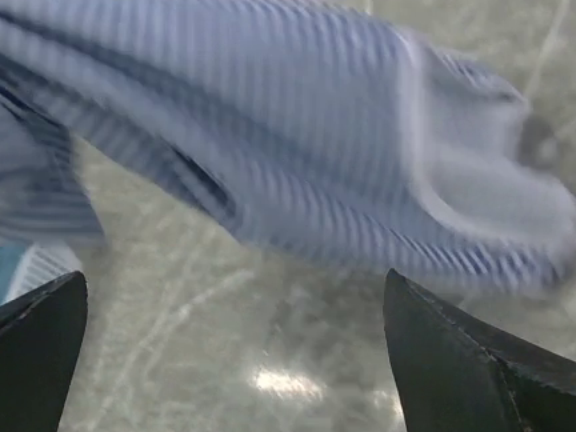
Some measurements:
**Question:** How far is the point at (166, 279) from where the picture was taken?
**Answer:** The camera is separated from the point at (166, 279) by 59.7 cm.

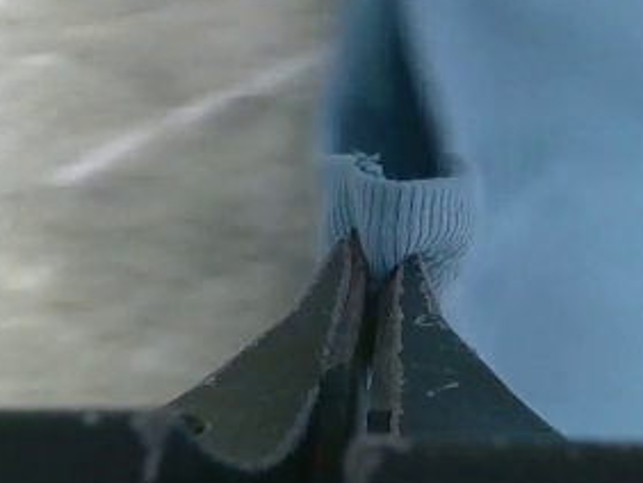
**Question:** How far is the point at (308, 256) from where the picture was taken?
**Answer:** The camera is separated from the point at (308, 256) by 23.9 cm.

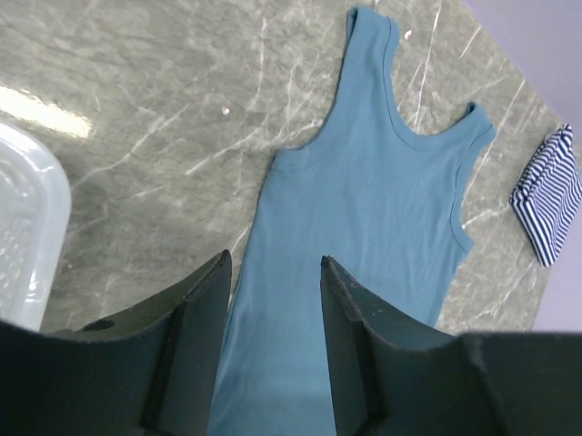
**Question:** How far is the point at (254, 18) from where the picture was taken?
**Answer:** The camera is separated from the point at (254, 18) by 31.7 cm.

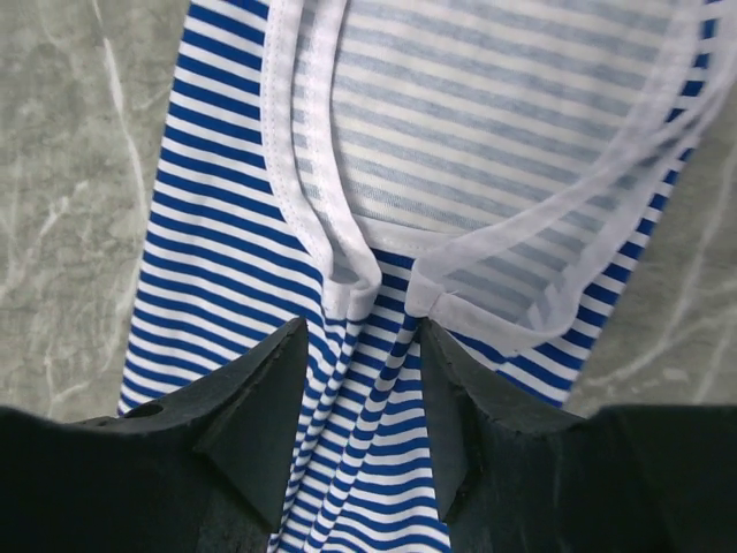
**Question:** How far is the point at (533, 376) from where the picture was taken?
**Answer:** The camera is separated from the point at (533, 376) by 18.6 cm.

